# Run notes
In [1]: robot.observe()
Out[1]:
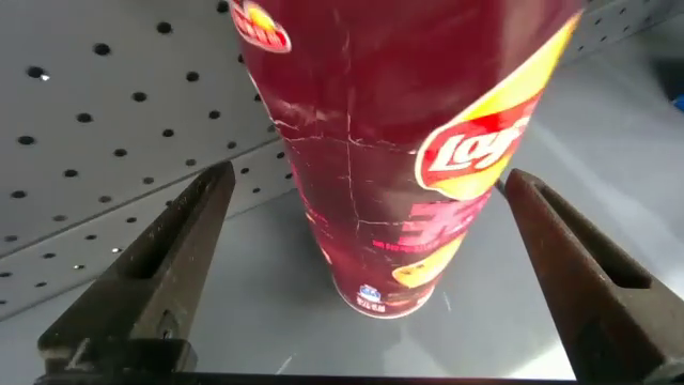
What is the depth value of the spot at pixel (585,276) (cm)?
8.2
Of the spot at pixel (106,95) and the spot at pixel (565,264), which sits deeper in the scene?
spot at pixel (106,95)
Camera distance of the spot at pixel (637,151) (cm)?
24.2
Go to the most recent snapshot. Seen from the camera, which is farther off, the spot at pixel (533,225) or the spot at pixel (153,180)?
spot at pixel (153,180)
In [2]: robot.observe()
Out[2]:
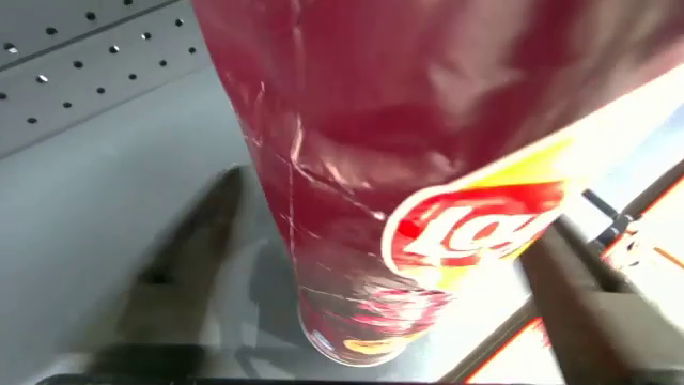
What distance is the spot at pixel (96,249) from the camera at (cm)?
20.1
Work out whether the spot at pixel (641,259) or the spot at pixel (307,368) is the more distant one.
spot at pixel (641,259)
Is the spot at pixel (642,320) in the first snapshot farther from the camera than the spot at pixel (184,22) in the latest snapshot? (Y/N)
N
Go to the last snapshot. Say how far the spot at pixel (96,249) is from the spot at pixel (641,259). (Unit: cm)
31.4
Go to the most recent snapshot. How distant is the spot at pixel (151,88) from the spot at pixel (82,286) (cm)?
14.4
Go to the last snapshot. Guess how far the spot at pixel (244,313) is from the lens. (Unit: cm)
18.4
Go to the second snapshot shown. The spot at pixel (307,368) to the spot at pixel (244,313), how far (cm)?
4.3
